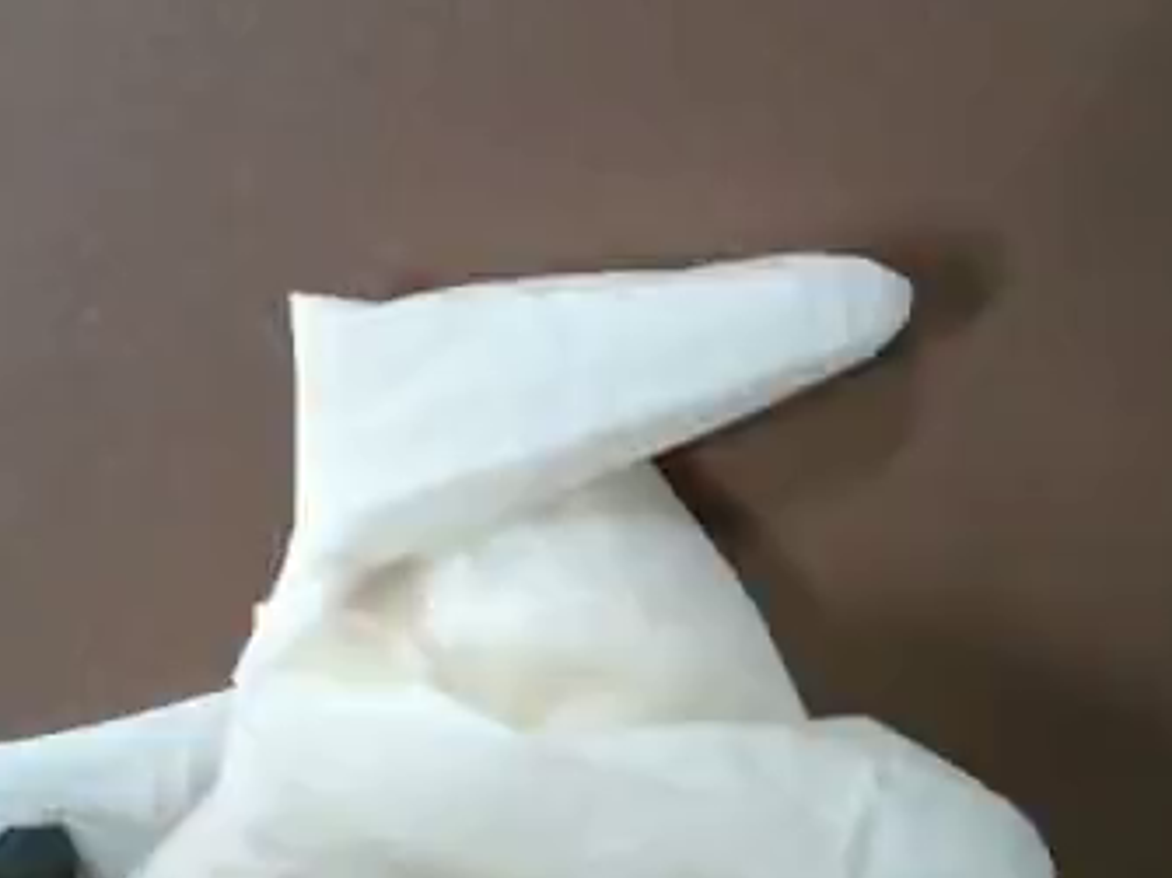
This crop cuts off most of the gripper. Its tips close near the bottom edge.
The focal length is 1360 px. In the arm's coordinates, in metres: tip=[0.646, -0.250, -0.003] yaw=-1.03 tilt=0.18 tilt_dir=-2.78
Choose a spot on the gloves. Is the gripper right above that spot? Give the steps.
Gloves: at (547, 746)
Going straight down, the gripper lands at: (476, 836)
Offset right in the image ≈ 0.009 m
Offset up in the image ≈ 0.033 m
Image right, in the arm's axes = (cos(yaw), sin(yaw)) = (cos(-1.03), sin(-1.03)) = (0.515, -0.857)
Image up, in the arm's axes = (-sin(yaw), cos(yaw)) = (0.857, 0.515)
Move = offset right × image right + offset up × image up = 0.009 × (0.515, -0.857) + 0.033 × (0.857, 0.515) = (0.033, 0.009) m
Target = tip + move = (0.646, -0.250) + (0.033, 0.009) = (0.679, -0.241) m
Distance to move = √(0.033² + 0.009²) = 0.034 m
Lined up (within 0.02 m)? 0.034 ≥ 0.02, so no
